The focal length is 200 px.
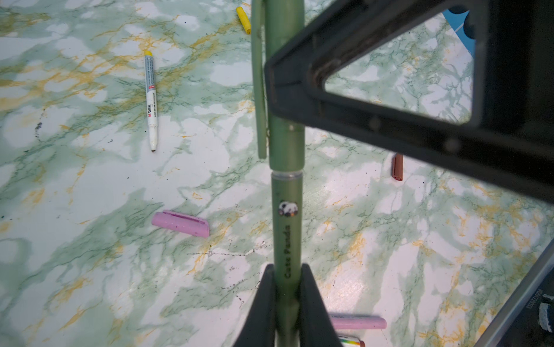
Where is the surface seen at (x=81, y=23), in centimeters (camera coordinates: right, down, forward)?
(-25.2, -18.1, 25.9)

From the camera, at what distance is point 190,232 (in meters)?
0.22

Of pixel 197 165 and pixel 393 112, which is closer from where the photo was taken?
pixel 393 112

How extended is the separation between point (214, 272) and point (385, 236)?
226 millimetres

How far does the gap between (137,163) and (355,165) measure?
283mm

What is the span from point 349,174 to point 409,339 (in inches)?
7.91

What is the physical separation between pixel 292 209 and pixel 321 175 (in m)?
0.22

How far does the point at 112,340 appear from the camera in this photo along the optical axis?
19.8 centimetres

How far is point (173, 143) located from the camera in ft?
0.81

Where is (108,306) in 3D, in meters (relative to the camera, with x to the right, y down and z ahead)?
(-0.155, 0.113, 0.202)

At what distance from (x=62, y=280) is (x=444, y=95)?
2.004 ft

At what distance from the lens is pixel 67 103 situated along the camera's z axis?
9.23 inches

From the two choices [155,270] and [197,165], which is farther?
[197,165]

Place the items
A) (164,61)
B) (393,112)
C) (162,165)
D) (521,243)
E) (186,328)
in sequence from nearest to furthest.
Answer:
(393,112)
(186,328)
(162,165)
(164,61)
(521,243)

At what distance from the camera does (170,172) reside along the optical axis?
23.9 cm

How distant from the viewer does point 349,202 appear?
0.28m

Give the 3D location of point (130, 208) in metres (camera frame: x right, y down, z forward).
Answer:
(-0.155, 0.034, 0.223)

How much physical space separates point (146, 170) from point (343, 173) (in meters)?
0.25

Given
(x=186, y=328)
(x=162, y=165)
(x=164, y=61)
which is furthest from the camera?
(x=164, y=61)

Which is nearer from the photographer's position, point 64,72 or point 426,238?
point 64,72

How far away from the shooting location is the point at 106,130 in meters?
0.24

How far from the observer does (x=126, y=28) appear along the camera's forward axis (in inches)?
10.61

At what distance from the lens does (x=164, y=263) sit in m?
0.22
